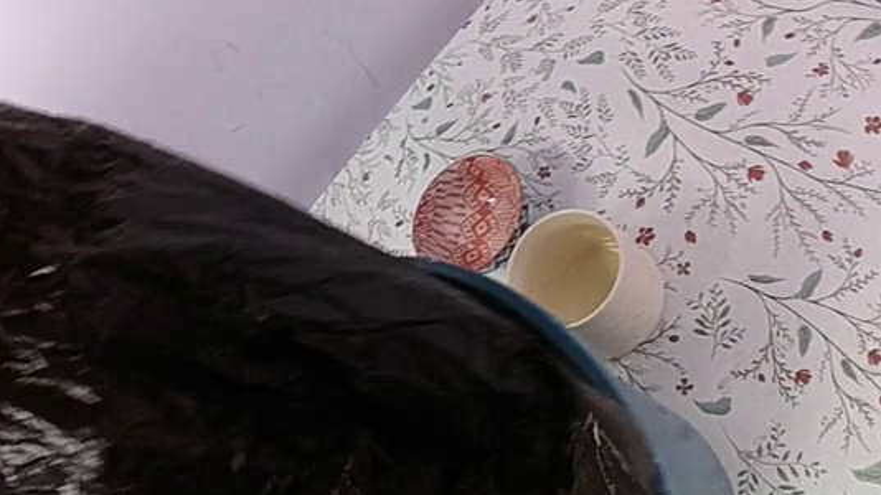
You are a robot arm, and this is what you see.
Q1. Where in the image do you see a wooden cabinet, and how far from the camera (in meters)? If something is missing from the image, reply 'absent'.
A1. absent

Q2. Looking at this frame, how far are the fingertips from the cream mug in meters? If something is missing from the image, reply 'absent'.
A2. 0.359 m

